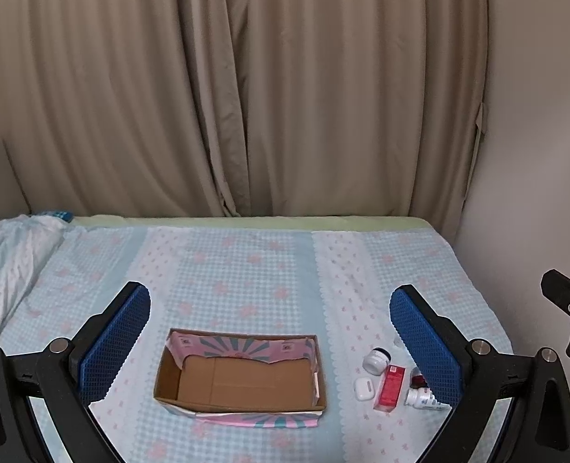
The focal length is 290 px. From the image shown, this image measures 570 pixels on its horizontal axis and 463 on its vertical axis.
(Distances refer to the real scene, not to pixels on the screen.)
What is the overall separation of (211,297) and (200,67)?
621 millimetres

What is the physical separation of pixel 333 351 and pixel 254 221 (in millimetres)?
540

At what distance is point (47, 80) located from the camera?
0.582 m

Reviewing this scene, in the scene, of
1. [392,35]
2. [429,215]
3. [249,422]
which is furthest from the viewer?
[429,215]

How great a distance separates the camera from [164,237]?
91.7 cm

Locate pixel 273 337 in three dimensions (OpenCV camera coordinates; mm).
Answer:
(-21, 215, 550)

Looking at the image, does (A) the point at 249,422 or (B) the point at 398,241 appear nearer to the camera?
(A) the point at 249,422

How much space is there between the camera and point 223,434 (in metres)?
0.448

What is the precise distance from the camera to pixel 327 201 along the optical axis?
3.196 feet

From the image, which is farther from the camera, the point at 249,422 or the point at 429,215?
the point at 429,215

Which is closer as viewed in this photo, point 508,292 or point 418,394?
point 418,394

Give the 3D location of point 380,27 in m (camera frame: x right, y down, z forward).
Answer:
(0.280, -0.562, 0.618)

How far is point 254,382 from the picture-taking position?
54.4 centimetres

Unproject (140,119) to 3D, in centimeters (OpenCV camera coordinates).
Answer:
(-42.3, -32.3, 71.5)

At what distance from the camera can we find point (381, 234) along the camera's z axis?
93.9 centimetres

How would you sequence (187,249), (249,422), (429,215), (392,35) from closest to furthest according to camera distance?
(249,422)
(392,35)
(187,249)
(429,215)

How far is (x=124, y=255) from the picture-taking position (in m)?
0.841

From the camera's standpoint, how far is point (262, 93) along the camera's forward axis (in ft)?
2.423

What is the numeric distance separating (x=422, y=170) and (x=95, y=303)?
1.161 metres

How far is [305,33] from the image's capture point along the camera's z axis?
0.631m

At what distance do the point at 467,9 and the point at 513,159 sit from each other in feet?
1.620

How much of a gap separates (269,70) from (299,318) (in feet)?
2.185

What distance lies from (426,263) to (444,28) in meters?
0.728
